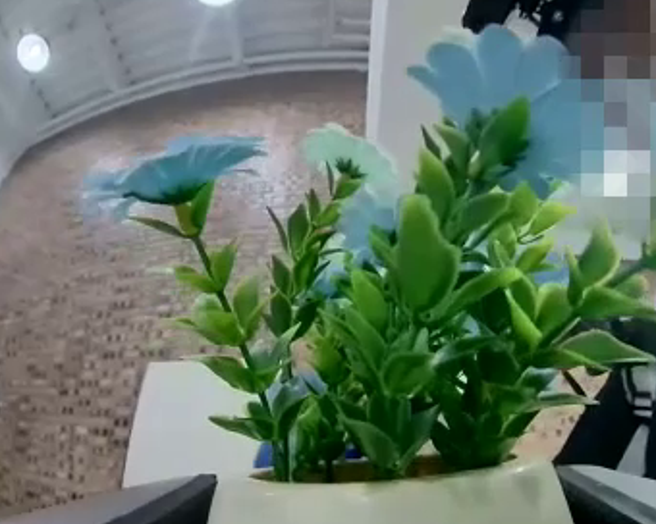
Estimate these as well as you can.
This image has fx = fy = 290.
How far is pixel x=284, y=187 from where the picture was taken, in m? Number only. -> 2.43
How far is pixel x=176, y=336 from where the picture was taken, in m? Number only. -> 1.77
How far is pixel x=386, y=95 from where the picture was taken, in m? Number only. -> 1.20
